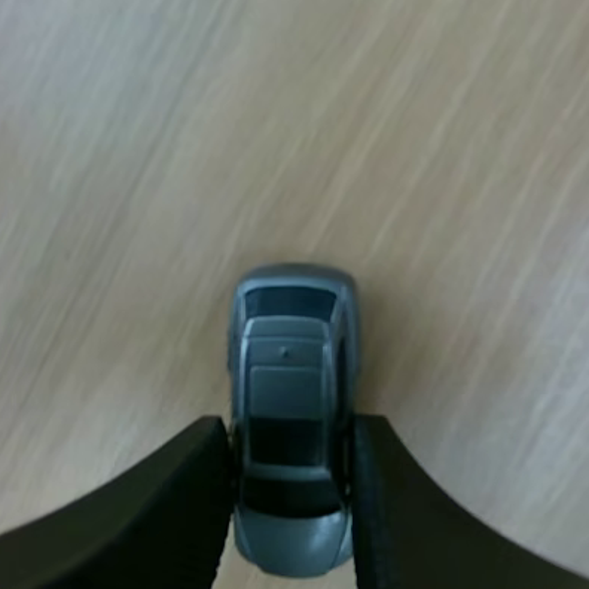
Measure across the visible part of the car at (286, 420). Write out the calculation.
Actual size ≈ 2.3 cm
Edge pixels: (231, 420), (351, 420)
Size in pixels = 351 − 231 = 120 px
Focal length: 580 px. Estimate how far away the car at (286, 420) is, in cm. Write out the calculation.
Depth = focal length × actual size ÷ size in pixels = 580 × 2.3 ÷ 120 = 11.1 cm
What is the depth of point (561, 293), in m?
0.129
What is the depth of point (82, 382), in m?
0.132
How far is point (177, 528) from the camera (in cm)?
8.6
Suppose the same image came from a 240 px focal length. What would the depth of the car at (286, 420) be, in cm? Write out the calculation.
Depth = focal length × actual size ÷ size in pixels = 240 × 2.3 ÷ 120 = 4.6 cm
